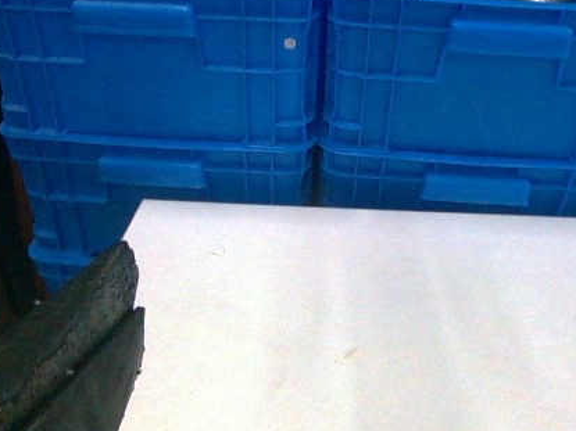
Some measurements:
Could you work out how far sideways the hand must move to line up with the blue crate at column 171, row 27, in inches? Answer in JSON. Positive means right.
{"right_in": -5.3}

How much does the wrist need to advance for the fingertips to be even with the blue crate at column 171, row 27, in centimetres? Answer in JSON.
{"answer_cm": 37.8}

